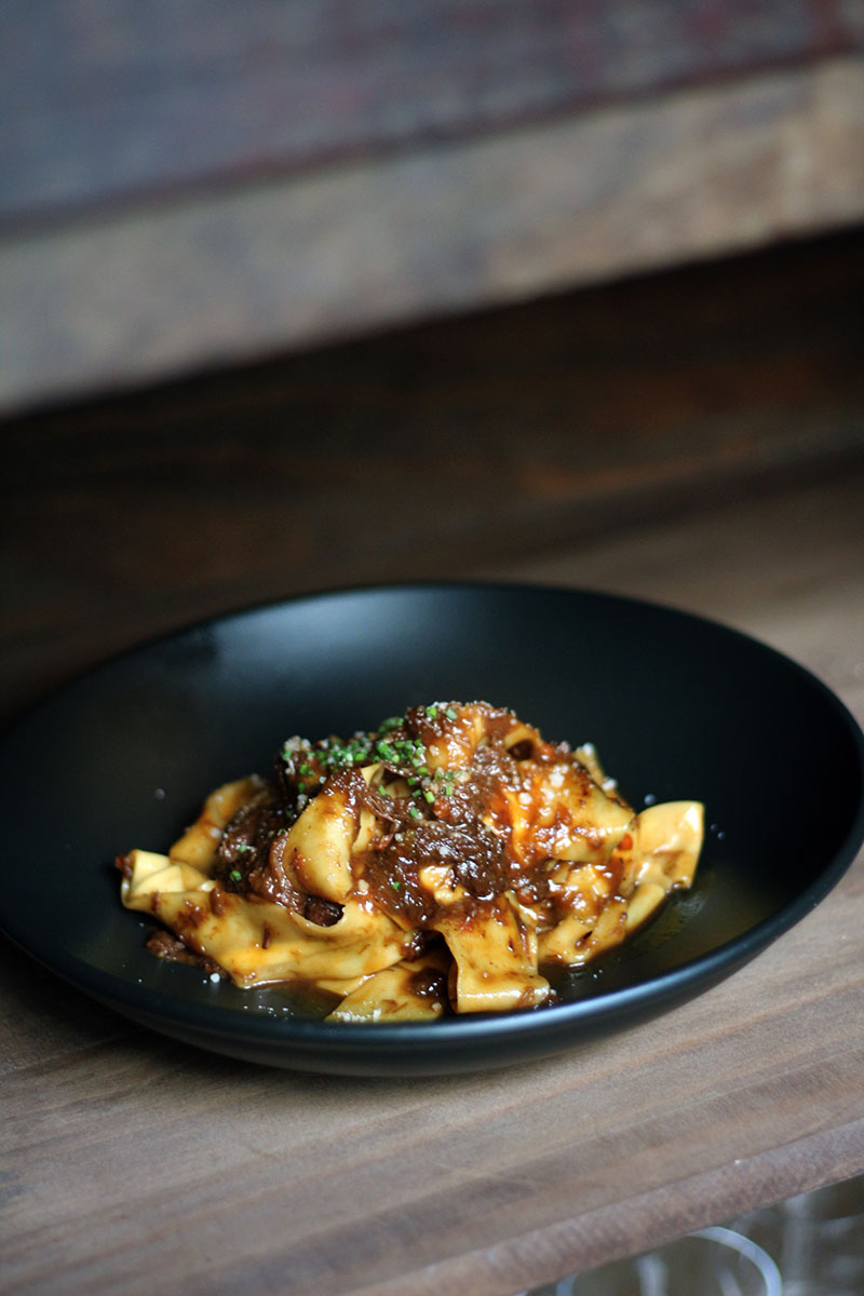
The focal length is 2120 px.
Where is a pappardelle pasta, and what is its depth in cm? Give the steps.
Pixel: (417, 868)
Edge pixels: (122, 894), (702, 837)
Size in pixels = √((702 - 122)² + (894 - 837)²) = 583 px
Real size ≈ 16.5 cm
Distance = focal length × real size / size in pixels = 2120 × 16.5 / 583 = 60.0 cm
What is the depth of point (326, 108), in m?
0.648
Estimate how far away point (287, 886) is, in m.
0.587
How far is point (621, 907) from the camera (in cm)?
60.7
